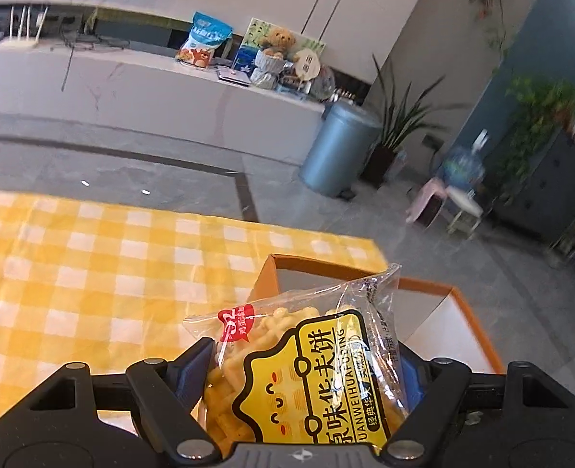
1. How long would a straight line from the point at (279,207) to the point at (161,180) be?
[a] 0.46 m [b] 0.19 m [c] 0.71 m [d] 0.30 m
a
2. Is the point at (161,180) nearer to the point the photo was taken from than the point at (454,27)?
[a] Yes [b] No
a
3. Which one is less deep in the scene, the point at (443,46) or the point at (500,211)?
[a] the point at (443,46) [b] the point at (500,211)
a
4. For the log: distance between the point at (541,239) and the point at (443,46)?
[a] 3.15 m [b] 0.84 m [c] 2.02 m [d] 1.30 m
c
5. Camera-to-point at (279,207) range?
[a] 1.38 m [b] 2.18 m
a
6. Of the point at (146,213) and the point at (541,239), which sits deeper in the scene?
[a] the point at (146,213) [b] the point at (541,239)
b
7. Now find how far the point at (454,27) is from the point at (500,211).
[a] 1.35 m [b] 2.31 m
a
